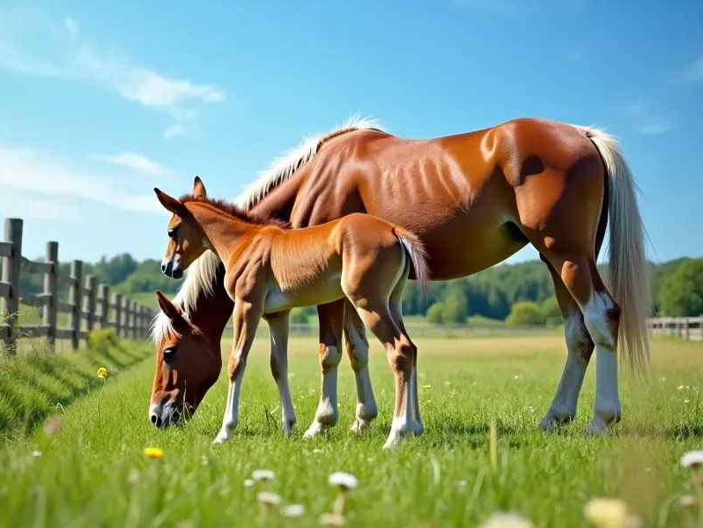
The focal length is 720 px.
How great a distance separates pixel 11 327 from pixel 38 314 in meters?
2.52

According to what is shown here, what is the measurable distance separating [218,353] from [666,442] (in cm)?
372

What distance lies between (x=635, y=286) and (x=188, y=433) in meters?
3.80

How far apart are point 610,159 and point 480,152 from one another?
3.62 ft

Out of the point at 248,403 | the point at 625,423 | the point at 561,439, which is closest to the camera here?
the point at 561,439

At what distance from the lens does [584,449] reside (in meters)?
4.25

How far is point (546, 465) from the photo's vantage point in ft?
11.2

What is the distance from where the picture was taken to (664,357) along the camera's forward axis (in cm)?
2109

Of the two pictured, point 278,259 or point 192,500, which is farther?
point 278,259

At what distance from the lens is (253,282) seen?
5379mm

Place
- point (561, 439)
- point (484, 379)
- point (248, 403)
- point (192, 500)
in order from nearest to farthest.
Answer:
point (192, 500)
point (561, 439)
point (248, 403)
point (484, 379)

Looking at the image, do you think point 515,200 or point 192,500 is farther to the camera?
point 515,200

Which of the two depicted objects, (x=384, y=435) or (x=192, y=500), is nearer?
(x=192, y=500)

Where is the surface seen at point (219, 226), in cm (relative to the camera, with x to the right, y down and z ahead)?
(-108, -30, 588)

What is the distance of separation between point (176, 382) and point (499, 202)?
3.11 metres

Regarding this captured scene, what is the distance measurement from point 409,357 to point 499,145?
6.64 feet

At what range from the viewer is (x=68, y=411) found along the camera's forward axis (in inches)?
268

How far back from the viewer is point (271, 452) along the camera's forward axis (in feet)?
13.2

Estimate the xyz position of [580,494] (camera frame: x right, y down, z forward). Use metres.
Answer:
(0.84, 0.85, 2.69)

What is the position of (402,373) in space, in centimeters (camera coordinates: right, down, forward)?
(33, 70, 465)

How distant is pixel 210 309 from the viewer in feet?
21.4

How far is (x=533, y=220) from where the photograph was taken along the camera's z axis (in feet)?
18.1

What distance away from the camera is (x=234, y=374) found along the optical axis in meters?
5.28
